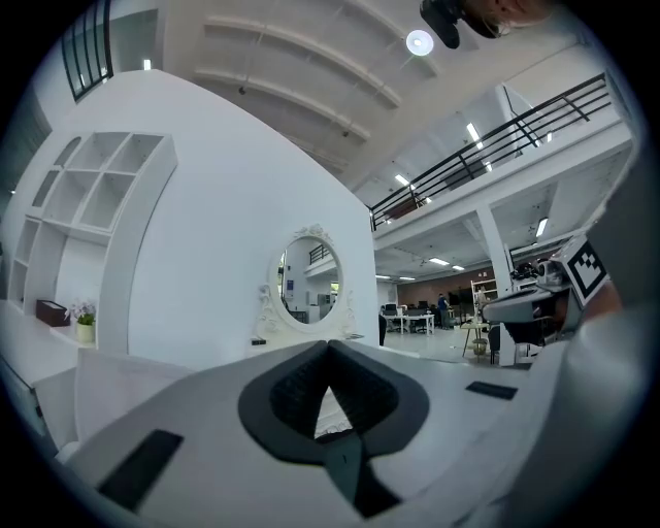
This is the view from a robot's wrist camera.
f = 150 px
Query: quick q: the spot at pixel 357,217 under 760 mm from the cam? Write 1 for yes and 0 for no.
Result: 0
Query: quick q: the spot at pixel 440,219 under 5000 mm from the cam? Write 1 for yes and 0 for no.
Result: 1
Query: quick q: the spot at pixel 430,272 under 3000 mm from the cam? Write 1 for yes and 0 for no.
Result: 0
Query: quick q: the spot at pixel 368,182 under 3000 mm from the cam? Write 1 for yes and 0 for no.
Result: 0
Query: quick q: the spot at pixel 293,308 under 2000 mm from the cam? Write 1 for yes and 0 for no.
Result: 1
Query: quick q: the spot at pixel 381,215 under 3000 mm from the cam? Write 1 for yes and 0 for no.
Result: 0
